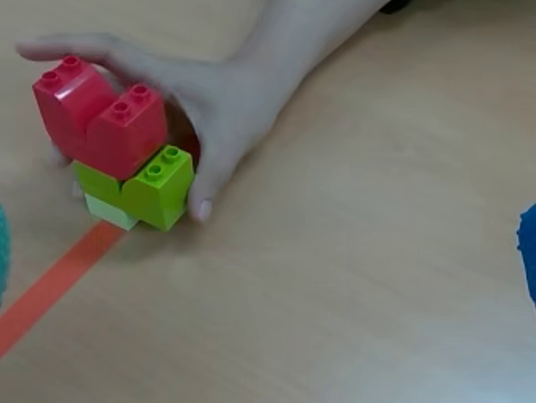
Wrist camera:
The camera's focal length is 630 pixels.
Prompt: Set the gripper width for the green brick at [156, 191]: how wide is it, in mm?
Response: ~50 mm.

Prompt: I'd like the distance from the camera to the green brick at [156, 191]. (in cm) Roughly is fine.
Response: ~36 cm.

